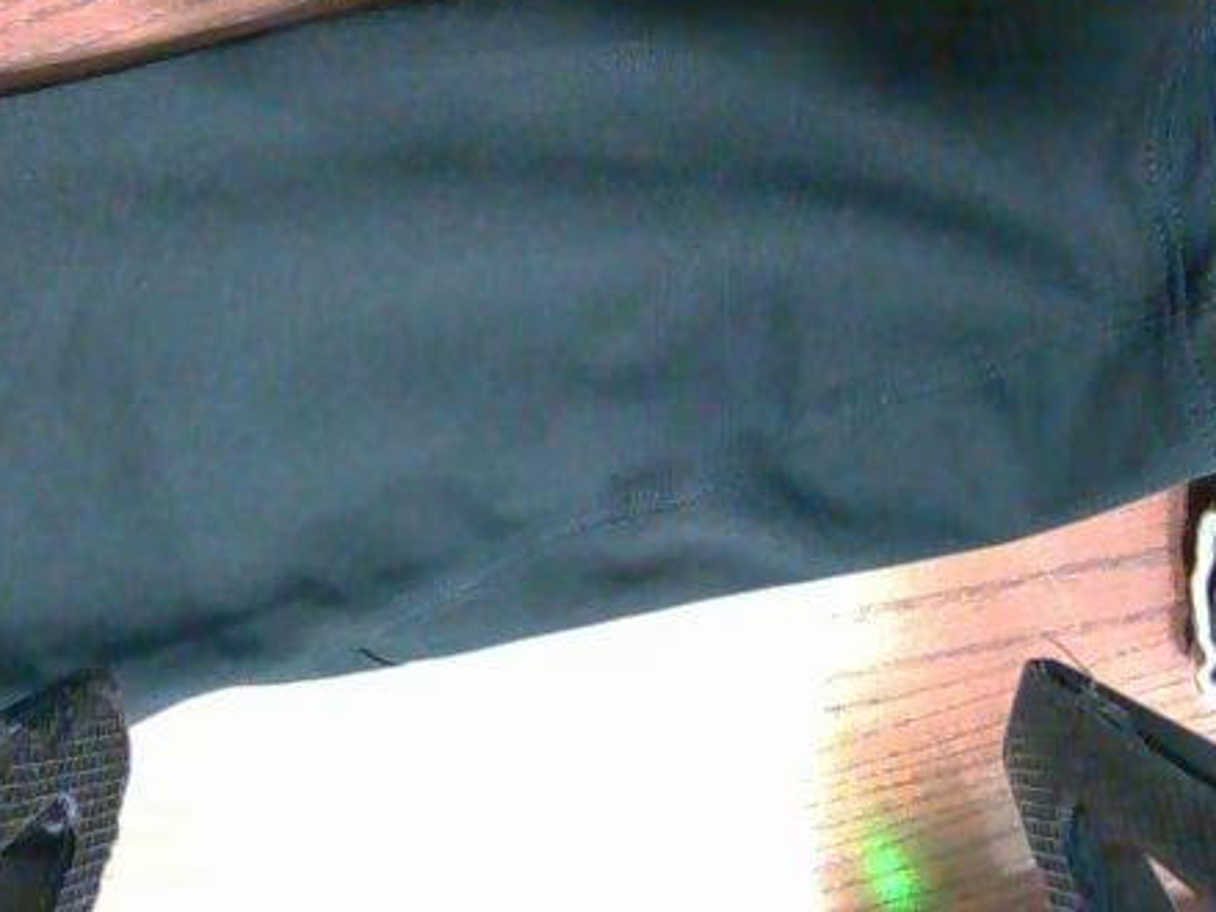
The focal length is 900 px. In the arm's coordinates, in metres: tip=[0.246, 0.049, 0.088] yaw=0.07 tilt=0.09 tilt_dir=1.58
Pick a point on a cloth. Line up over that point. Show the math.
Cloth: at (515, 308)
Spot straight below the gripper: (558, 415)
Offset right in the picture ≈ -0.008 m
Offset up in the picture ≈ 0.023 m
Picture right, in the arm's axes = (cos(yaw), sin(yaw)) = (cos(0.07), sin(0.07)) = (0.998, 0.070)
Picture up, in the arm's axes = (-sin(yaw), cos(yaw)) = (-0.070, 0.998)
Move = offset right × picture right + offset up × picture up = -0.008 × (0.998, 0.070) + 0.023 × (-0.070, 0.998) = (-0.010, 0.022) m
New position = tip + move = (0.246, 0.049) + (-0.010, 0.022) = (0.236, 0.071) m
Distance to move = √((-0.010)² + 0.022²) = 0.024 m
Lined up already (within 0.02 m)? 0.024 ≥ 0.02, so no
